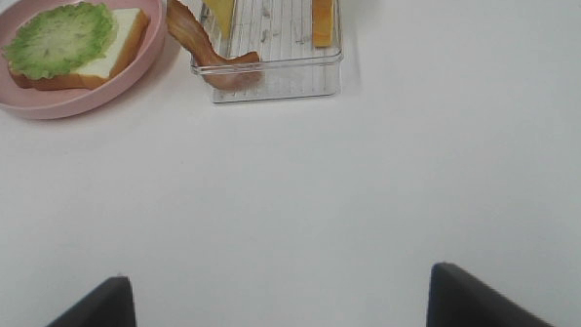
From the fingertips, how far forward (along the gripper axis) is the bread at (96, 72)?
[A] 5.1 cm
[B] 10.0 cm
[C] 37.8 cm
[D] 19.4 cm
C
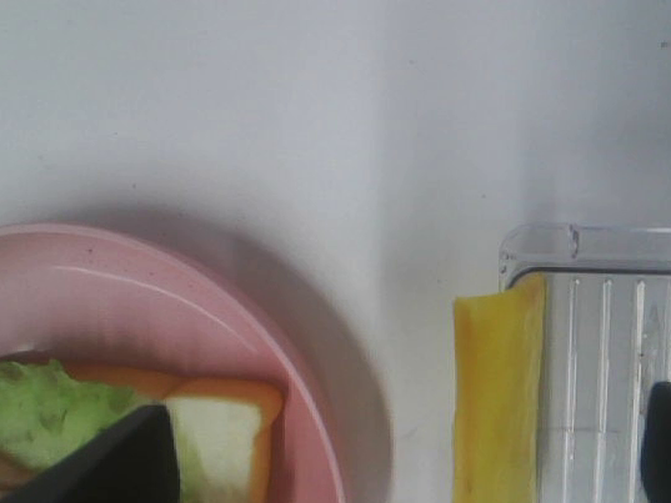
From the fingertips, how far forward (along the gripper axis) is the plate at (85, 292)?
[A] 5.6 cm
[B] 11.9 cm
B
